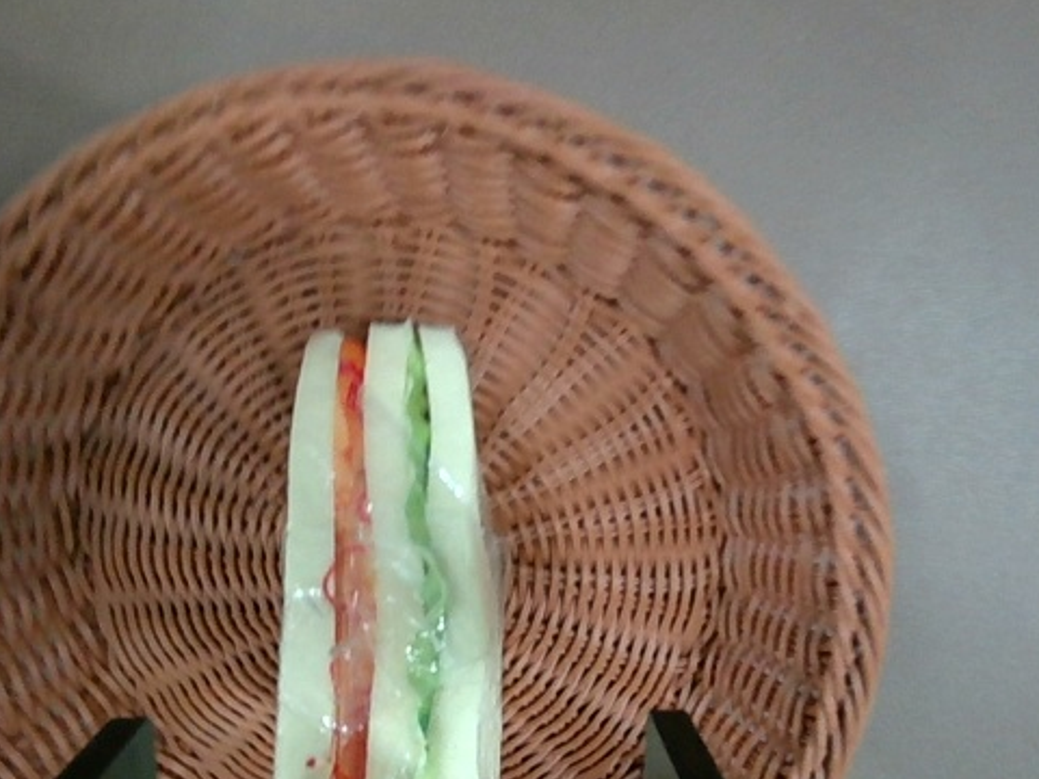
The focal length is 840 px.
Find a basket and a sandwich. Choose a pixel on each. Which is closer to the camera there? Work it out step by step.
Basket: at (76, 459), depth ≈ 27.9 cm
Sandwich: at (390, 622), depth ≈ 20.0 cm
Depths: 20.0 < 27.9
Closer: sandwich
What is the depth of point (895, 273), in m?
0.272
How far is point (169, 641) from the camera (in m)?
0.289
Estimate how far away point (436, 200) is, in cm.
24.8
